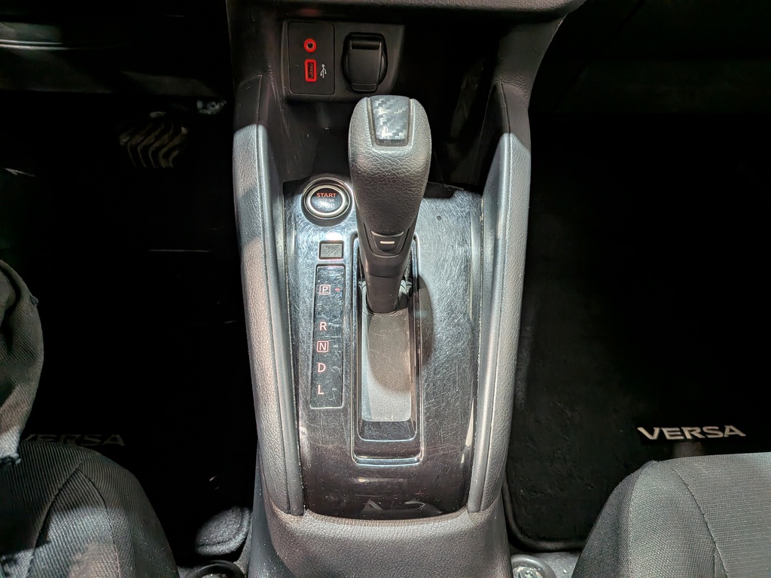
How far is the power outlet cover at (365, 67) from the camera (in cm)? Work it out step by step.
Endpoints: (365, 34), (365, 92)
Real span: about 5.0 cm
Span in pixels = 92 - 34 = 58 px
Focal length: about 530 px
Distance = focal length * real span / span in pixels = 530 * 5.0 / 58 = 45.7 cm
